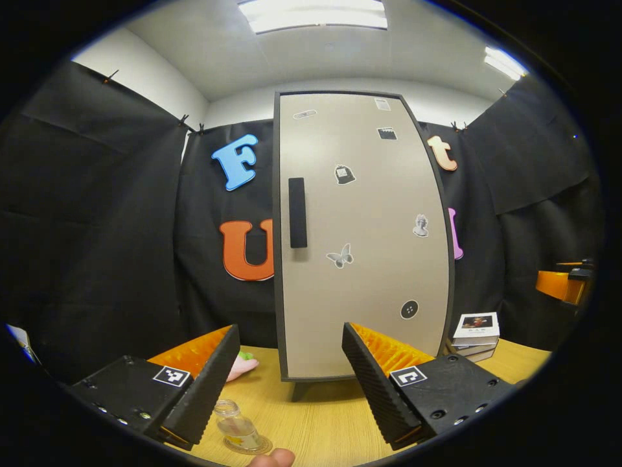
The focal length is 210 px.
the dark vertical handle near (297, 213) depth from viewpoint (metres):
0.386
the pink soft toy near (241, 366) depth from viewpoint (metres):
0.445
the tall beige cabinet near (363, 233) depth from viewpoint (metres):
0.390
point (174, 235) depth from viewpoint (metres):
0.836
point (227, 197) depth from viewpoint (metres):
0.909
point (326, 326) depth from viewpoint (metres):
0.365
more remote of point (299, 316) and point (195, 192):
point (195, 192)
